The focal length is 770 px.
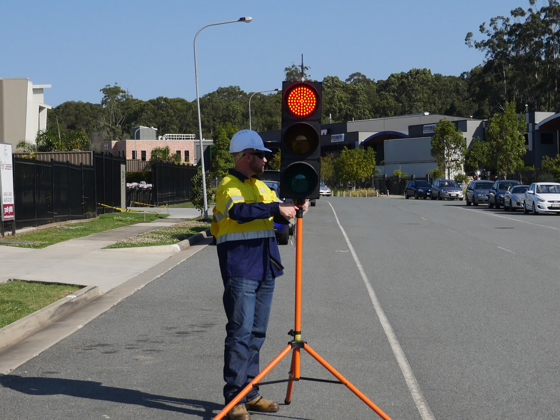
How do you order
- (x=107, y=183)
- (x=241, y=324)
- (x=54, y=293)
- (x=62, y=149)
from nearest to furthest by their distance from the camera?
(x=241, y=324), (x=54, y=293), (x=107, y=183), (x=62, y=149)

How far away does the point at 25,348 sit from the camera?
8.23 metres

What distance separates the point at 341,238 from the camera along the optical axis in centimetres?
2239

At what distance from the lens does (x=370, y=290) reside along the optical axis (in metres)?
12.0

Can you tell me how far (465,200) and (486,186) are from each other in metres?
8.39

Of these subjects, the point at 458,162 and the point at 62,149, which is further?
the point at 458,162

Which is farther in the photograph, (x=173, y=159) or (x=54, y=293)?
(x=173, y=159)

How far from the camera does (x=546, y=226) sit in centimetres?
2655

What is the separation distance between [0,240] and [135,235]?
4.08m

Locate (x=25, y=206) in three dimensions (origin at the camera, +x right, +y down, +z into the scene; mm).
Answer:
(-7543, -90, 22858)

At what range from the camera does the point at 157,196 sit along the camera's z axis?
141ft

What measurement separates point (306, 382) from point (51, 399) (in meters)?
2.13

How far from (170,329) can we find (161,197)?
35.4m

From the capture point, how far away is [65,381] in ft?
22.1

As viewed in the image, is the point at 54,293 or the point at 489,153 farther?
the point at 489,153

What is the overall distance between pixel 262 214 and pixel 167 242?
14.9m

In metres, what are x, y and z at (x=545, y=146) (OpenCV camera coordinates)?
(26.43, -6.30, 75.69)

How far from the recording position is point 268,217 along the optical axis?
5354 mm

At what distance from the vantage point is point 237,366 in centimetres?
543

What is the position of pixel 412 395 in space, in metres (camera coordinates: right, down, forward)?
(1.06, 1.49, 6.11)

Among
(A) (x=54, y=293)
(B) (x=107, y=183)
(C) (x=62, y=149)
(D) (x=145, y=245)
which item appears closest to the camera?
(A) (x=54, y=293)

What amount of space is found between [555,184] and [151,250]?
2424 cm

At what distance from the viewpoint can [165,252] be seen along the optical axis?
18478mm
